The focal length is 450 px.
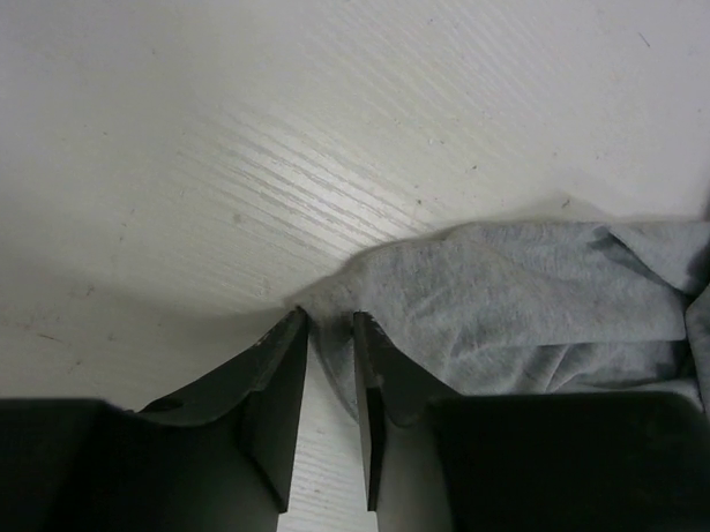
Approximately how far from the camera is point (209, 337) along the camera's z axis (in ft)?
0.46

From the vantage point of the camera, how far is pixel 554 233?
18.7cm

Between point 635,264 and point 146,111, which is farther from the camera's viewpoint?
point 635,264

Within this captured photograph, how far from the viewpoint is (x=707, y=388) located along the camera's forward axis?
0.729ft

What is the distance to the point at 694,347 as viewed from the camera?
219mm

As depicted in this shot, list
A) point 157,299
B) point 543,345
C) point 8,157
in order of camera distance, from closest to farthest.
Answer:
point 8,157, point 157,299, point 543,345

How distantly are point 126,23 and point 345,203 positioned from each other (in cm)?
8.1

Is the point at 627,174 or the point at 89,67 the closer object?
the point at 89,67

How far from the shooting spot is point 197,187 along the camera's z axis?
132 mm

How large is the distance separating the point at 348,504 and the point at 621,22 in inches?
9.25

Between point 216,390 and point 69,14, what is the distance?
0.10 m

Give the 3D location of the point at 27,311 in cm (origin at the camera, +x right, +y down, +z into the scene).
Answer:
(-8.8, 1.2, 11.7)

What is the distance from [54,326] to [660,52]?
0.27 m

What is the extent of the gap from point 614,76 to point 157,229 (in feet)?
0.67

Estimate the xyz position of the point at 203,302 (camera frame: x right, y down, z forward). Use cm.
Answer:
(-4.7, 1.1, 13.7)

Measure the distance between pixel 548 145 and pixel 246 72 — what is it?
5.06 inches

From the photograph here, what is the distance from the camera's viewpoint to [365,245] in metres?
0.16

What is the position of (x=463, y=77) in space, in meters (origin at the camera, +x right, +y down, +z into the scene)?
(0.040, -0.070, 0.168)

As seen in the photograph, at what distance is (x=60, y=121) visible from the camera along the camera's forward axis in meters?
0.11

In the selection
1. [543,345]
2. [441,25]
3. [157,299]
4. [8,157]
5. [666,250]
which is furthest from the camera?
[666,250]

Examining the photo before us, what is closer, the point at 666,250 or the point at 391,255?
the point at 391,255

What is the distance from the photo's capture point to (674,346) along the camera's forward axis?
0.22 metres

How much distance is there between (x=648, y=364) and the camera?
0.709ft
